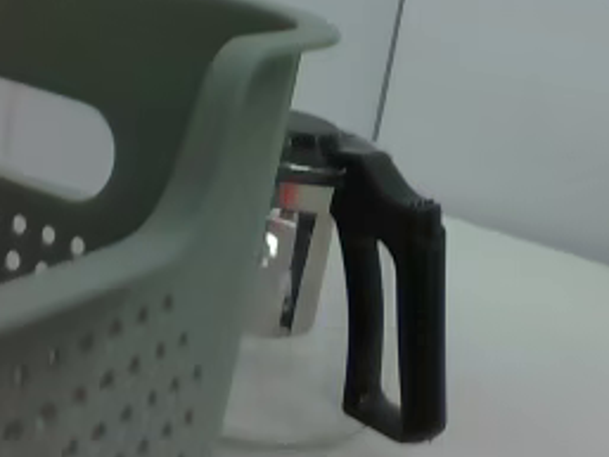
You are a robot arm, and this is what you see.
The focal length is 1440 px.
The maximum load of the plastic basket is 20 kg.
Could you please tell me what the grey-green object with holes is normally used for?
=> It is normally used for holding, storing or carrying things.
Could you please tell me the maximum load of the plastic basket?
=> 20 kg
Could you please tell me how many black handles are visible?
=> There is one black handle visible.
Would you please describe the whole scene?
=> A grey-green plastic basket with small round holes fills the left side of the view. Behind it, a container with a shiny metallic part and a black handle stands on a white surface. The background is pale and plain, with a thin dark line running down it.
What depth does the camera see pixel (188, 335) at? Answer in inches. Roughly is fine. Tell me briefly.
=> I'd estimate 12in.
